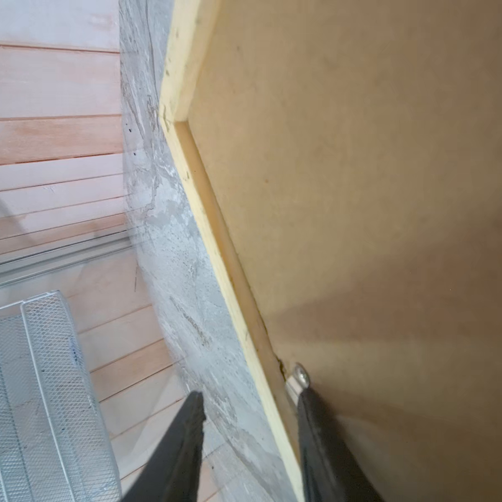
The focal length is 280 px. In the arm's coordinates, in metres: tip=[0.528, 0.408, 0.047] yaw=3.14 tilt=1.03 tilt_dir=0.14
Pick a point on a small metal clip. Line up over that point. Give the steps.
Small metal clip: at (298, 377)
Where the gripper would land: (291, 377)
Gap right in the picture ≈ 0.003 m
Gap up in the picture ≈ 0.004 m
Picture right, in the arm's axes = (cos(yaw), sin(yaw)) = (cos(3.14), sin(3.14)) = (-1.000, 0.002)
Picture up, in the arm's axes = (-sin(yaw), cos(yaw)) = (-0.002, -1.000)
Move = gap right × picture right + gap up × picture up = 0.003 × (-1.000, 0.002) + 0.004 × (-0.002, -1.000) = (-0.003, -0.004) m
Goal = tip + move = (0.528, 0.408) + (-0.003, -0.004) = (0.525, 0.404) m
Distance to move = √((-0.003)² + (-0.004)²) = 0.005 m
Lined up to begin with (within 0.02 m)? 0.005 < 0.02, so yes
